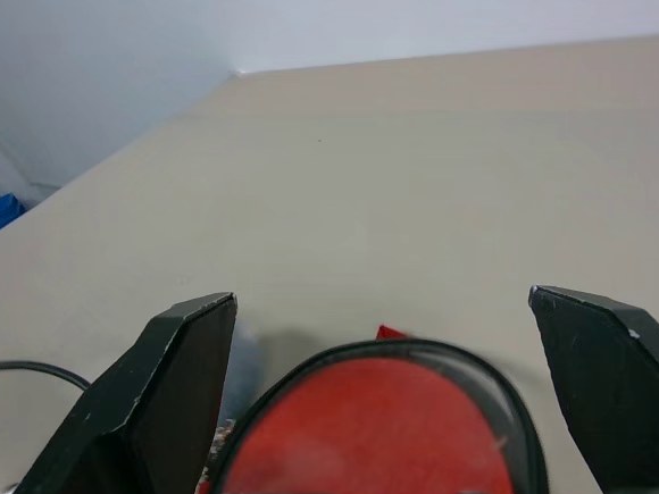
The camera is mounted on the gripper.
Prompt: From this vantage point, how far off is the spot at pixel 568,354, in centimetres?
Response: 8.6 centimeters

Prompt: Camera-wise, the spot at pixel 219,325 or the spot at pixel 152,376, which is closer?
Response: the spot at pixel 152,376

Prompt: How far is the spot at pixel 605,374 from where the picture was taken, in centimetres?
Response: 7.5 centimeters

